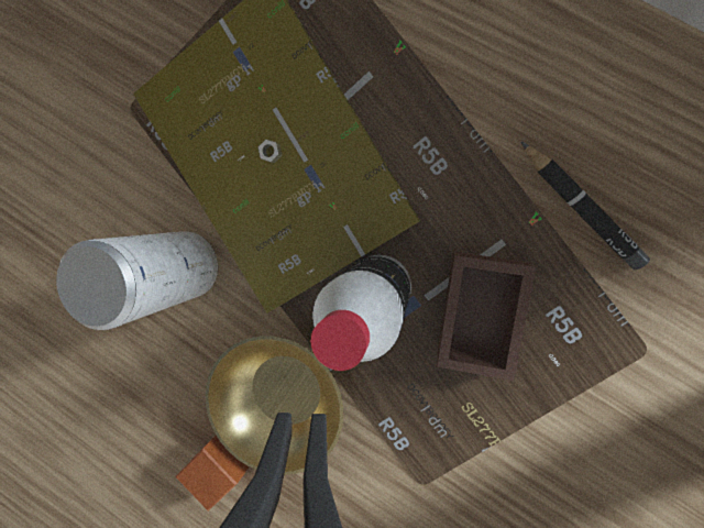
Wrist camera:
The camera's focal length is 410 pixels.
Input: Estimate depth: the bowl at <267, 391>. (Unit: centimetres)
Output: 41 cm.
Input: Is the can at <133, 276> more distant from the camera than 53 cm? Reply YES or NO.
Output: NO.
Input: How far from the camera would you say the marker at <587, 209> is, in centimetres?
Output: 32 cm.
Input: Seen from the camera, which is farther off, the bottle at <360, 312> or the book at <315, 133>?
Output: The book.
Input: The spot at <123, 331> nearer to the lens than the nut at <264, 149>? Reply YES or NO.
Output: NO.
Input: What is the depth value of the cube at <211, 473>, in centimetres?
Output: 39 cm.
